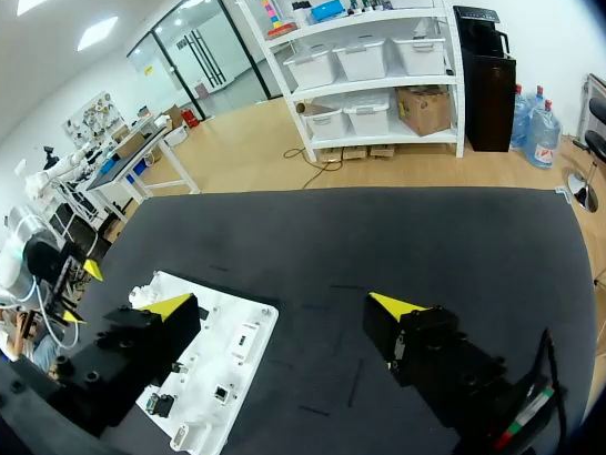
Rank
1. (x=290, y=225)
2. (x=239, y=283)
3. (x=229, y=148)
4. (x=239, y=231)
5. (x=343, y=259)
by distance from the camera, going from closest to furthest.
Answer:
(x=343, y=259), (x=239, y=283), (x=290, y=225), (x=239, y=231), (x=229, y=148)

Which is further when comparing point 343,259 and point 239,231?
point 239,231

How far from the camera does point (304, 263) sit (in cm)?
33.1

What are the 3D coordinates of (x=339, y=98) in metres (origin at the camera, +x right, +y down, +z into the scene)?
(0.258, -0.886, 1.433)

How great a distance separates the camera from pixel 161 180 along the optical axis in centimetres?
238.9

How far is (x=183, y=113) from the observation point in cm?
310.1

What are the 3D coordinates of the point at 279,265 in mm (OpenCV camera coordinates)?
(-35, 57, 343)

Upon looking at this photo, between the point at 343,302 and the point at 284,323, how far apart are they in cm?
7.8

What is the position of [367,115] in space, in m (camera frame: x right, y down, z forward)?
(0.416, -0.696, 1.322)

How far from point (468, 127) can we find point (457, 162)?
308mm

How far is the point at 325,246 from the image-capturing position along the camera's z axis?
0.337m

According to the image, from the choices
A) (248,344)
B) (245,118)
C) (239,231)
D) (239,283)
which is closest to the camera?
(248,344)

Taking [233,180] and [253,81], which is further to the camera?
[253,81]

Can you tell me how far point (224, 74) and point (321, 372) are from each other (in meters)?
3.697

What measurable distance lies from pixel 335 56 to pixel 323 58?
12.6 centimetres

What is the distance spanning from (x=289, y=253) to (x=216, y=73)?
3.565m

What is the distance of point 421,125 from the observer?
3.985 ft

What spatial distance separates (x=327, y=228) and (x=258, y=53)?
321.8 cm

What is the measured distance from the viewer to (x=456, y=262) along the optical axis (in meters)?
0.247

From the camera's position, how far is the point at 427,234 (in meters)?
0.287

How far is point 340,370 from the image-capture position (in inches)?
8.73

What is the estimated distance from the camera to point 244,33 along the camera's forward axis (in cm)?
224.6

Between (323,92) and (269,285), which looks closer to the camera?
(269,285)
